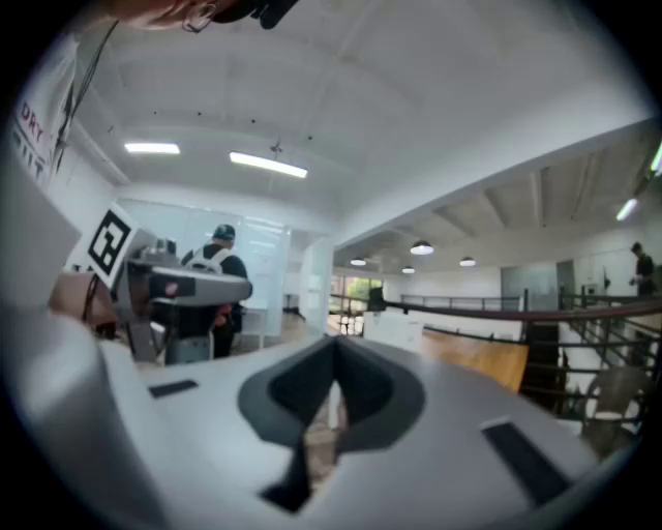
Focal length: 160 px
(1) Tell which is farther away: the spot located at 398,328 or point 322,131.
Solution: point 322,131
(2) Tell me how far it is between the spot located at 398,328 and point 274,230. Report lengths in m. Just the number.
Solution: 3.12
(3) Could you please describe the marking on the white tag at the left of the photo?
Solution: It has a black and white square pattern, like a fiducial marker.
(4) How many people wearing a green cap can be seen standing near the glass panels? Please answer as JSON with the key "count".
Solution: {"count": 1}
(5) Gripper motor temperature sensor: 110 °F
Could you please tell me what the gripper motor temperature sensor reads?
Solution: 110 °F
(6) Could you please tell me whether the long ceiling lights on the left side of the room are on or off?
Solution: They are on.
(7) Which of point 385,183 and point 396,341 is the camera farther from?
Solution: point 385,183
